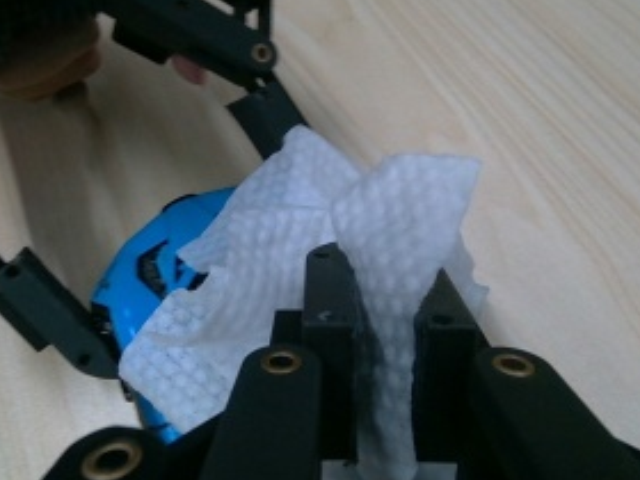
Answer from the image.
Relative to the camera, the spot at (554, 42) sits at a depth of 20.2 centimetres.
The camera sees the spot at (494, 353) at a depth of 6.9 centimetres.
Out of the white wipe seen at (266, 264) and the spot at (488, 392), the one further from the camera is the white wipe seen at (266, 264).
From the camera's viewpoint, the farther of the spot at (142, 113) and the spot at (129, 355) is the spot at (142, 113).
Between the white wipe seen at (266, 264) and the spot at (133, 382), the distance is 3.4 centimetres.
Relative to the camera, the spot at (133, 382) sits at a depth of 9.4 centimetres.
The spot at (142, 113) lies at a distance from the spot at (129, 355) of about 12.3 centimetres.
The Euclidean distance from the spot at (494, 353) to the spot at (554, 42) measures 17.8 centimetres.
